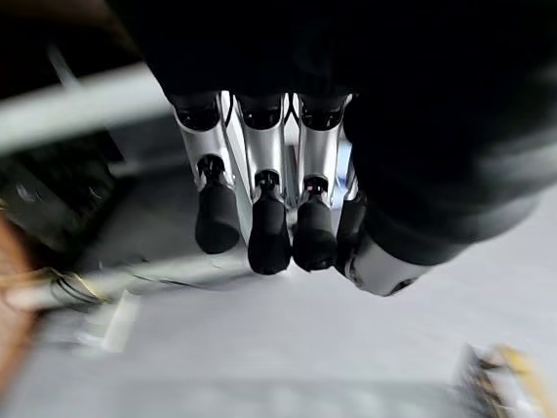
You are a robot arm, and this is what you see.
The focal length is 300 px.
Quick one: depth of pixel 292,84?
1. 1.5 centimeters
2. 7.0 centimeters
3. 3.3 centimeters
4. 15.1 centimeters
2
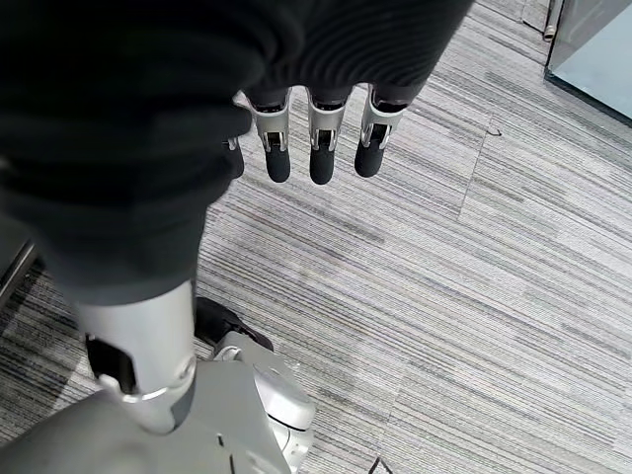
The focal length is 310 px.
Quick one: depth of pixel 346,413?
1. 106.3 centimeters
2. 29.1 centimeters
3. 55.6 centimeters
3
